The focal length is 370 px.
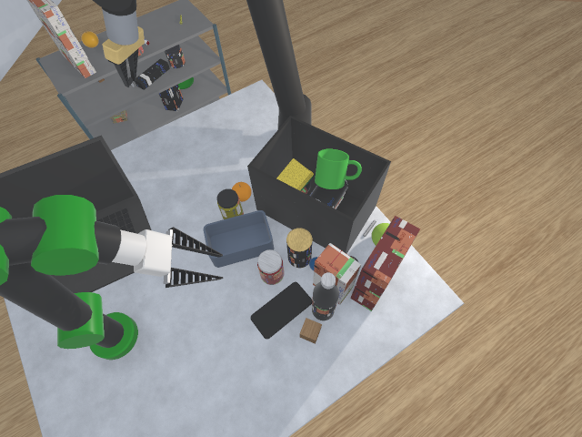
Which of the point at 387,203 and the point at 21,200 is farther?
the point at 387,203

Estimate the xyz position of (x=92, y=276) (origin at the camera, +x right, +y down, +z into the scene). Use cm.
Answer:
(-54.8, 15.9, 102.4)

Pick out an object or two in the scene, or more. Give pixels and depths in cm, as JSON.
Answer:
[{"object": "can", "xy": [299, 248], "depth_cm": 92.8}, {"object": "phone", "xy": [281, 309], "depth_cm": 96.9}, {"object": "jar", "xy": [270, 267], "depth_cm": 93.1}, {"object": "box", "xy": [384, 262], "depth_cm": 79.8}]

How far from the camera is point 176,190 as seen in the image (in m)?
1.168

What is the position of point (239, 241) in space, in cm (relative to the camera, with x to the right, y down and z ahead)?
(-14.9, 6.7, 107.3)

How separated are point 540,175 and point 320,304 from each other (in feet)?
6.253

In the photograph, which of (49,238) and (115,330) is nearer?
(49,238)

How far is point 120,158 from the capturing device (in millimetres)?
1235

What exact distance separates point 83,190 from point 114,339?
44.3 cm

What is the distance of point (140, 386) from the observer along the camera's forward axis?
89.7 cm

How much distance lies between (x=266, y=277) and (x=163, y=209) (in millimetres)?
415

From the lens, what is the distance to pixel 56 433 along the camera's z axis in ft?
2.800

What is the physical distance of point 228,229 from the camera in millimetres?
1081

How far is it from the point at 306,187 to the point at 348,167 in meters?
0.133

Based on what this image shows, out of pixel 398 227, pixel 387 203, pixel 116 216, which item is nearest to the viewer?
pixel 398 227

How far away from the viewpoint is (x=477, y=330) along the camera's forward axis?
1.710 meters

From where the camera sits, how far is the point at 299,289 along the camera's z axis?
99.5 cm

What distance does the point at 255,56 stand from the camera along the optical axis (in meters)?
2.664
